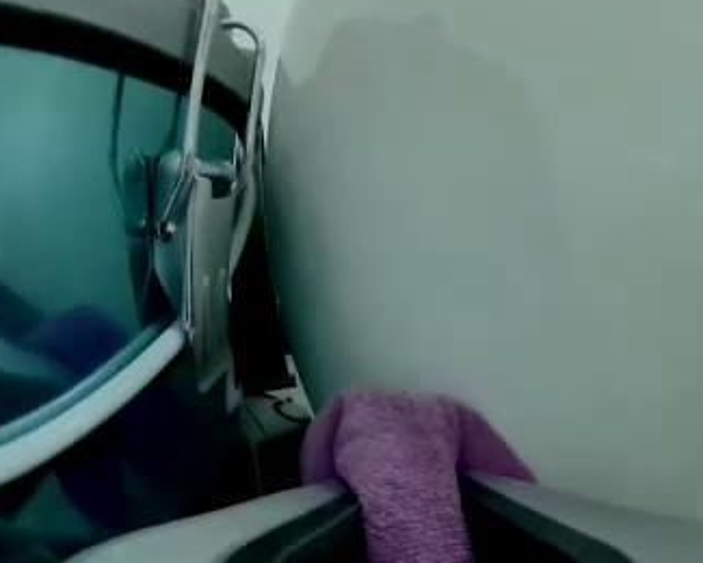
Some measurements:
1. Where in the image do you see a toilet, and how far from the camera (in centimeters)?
I can't find the toilet in this picture.
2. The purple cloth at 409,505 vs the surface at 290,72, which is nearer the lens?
I'd say the purple cloth at 409,505.
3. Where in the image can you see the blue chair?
I can't answer that: there isn't a blue chair in the photo.
